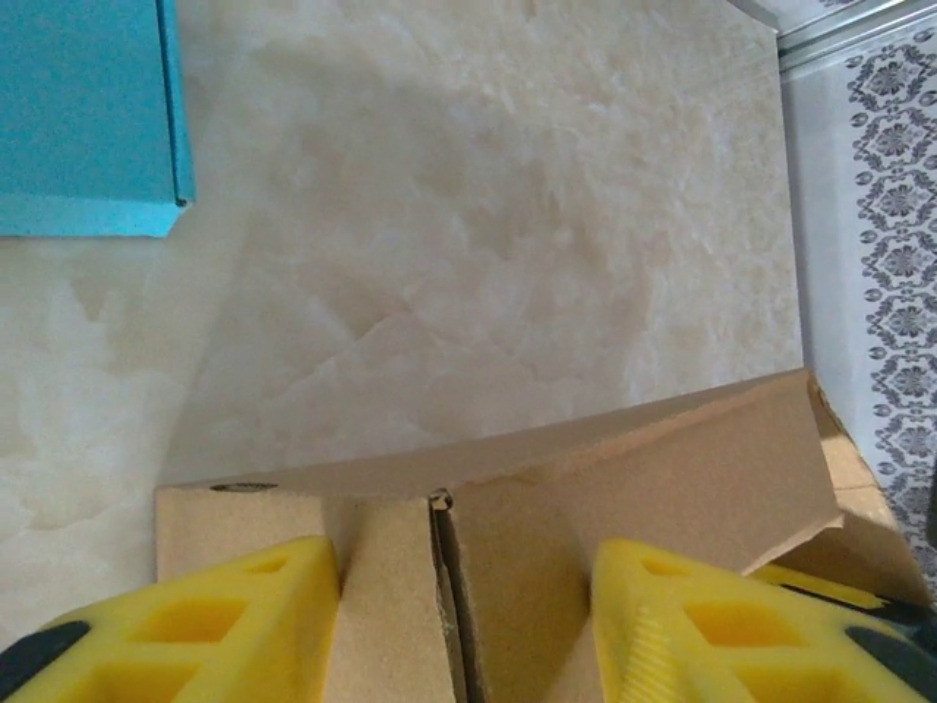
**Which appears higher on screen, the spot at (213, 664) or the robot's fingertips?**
The robot's fingertips

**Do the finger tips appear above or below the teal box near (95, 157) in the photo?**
Below

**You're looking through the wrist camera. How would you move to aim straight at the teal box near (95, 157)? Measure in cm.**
Left by 10.1 cm and up by 5.2 cm

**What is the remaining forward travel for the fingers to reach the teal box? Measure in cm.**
9.4 cm

